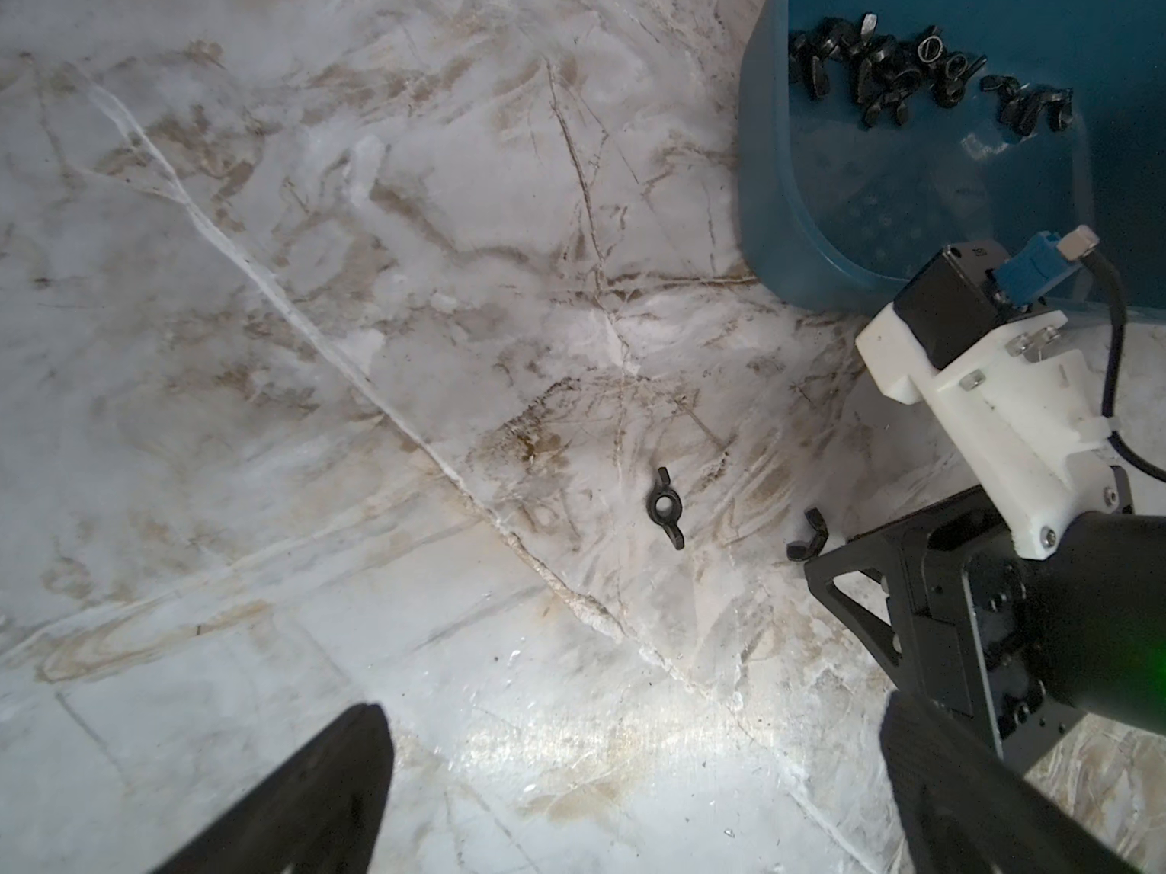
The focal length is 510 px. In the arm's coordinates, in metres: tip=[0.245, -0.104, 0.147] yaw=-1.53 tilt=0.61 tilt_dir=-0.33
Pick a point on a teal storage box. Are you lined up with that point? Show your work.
Teal storage box: pixel (1100, 159)
Spot straight below the gripper: (561, 586)
Gap right in the image ~ 0.302 m
Gap up in the image ~ 0.215 m
Image right, in the arm's axes = (cos(yaw), sin(yaw)) = (cos(-1.53), sin(-1.53)) = (0.041, -0.999)
Image up, in the arm's axes = (-sin(yaw), cos(yaw)) = (0.999, 0.041)
Move = gap right * image right + gap up * image up = 0.302 * (0.041, -0.999) + 0.215 * (0.999, 0.041) = (0.227, -0.293) m
Target = tip + move = (0.245, -0.104) + (0.227, -0.293) = (0.472, -0.397) m
Distance to move = sqrt(0.227**2 + (-0.293)**2) = 0.371 m
Lined up (within 0.02 m)? 0.371 >= 0.02, so no
